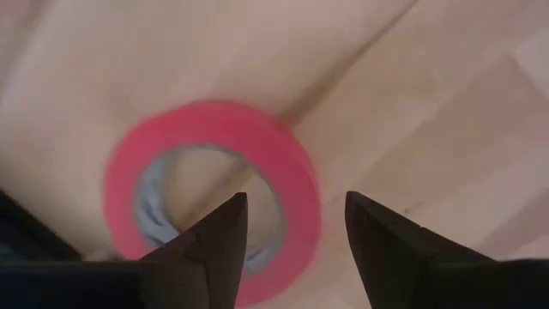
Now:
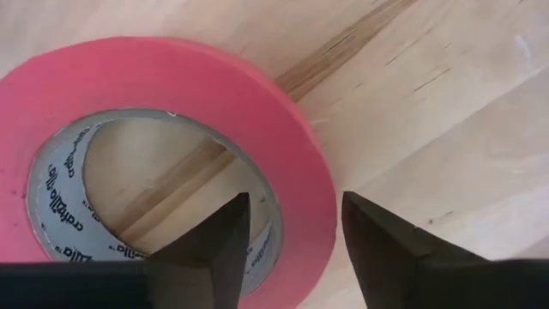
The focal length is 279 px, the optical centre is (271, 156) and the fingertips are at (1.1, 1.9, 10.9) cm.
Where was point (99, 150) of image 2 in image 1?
[170, 174]
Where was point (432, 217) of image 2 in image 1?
[406, 207]
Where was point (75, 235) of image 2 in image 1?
[159, 229]
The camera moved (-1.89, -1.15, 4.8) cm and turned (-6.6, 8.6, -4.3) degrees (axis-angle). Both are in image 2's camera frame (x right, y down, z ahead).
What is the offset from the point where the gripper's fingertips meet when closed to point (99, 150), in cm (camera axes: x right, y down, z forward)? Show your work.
Match in image 1: (170, 174)
Lens distortion: small
With the camera's turn undone = (170, 174) rotated by (6.6, -8.6, 4.3) degrees = (119, 132)
Parallax in x = 119 − 99 = 20 px
Pixels from centre = 119 − 271 = -152 px
Depth = (focal length × move right − pixels from centre × move ahead) ÷ parallax = (279 × (-1.89) − (-152) × 4.8) ÷ 20 = (-527.31 − (-729.6)) ÷ 20 = 202.29 ÷ 20 = 10.1 cm
Right of the camera = (x − centre x) × depth ÷ focal length = (99 − 271) × 10.1 ÷ 279 = -6.2 cm
Down from the camera = (y − centre y) × depth ÷ focal length = (150 − 156) × 10.1 ÷ 279 = -0.2 cm
Offset = (right, down, depth) − fingertips = (-6.2, -0.2, 10.1) − (1.1, 1.9, 10.9) = (-7.3, -2.1, -0.8) cm
Between the fingers? no
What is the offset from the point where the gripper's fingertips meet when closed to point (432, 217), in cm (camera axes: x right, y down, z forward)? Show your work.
Match in image 1: (406, 207)
Lens distortion: small
With the camera's turn undone = (406, 207) rotated by (6.6, -8.6, 4.3) degrees = (353, 180)
Parallax in x = 353 − 432 = -79 px
Pixels from centre = 353 − 271 = 82 px
Depth = (focal length × move right − pixels from centre × move ahead) ÷ parallax = (279 × (-1.89) − 82 × 4.8) ÷ (-79) = (-527.31 − 393.6) ÷ (-79) = -920.91 ÷ (-79) = 11.7 cm
Right of the camera = (x − centre x) × depth ÷ focal length = (432 − 271) × 11.7 ÷ 279 = 6.8 cm
Down from the camera = (y − centre y) × depth ÷ focal length = (217 − 156) × 11.7 ÷ 279 = 2.6 cm
Offset = (right, down, depth) − fingertips = (6.8, 2.6, 11.7) − (1.1, 1.9, 10.9) = (5.7, 0.7, 0.8) cm
Between the fingers? no
